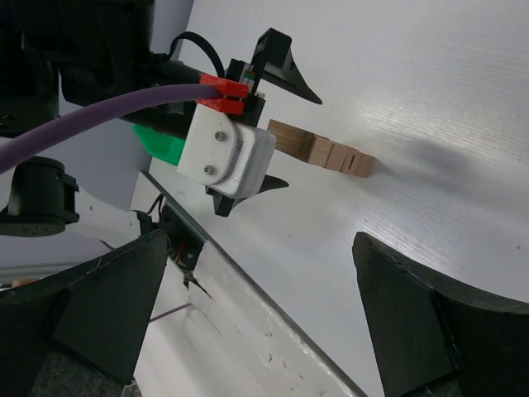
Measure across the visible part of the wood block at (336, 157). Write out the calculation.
Physical size ~ 3.0 cm
Edges: (332, 169), (341, 144)
Size in pixels = sqrt((341 - 332)**2 + (169 - 144)**2) = 27 px
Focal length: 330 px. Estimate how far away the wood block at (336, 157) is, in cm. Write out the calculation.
Distance from the camera = focal length * physical size / size in pixels = 330 * 3.0 / 27 = 36.7 cm
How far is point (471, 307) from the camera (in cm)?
6.4
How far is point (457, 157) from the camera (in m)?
0.35
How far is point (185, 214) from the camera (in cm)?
74.5
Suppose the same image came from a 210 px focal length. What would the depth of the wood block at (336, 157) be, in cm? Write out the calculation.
Distance from the camera = focal length * physical size / size in pixels = 210 * 3.0 / 27 = 23.3 cm
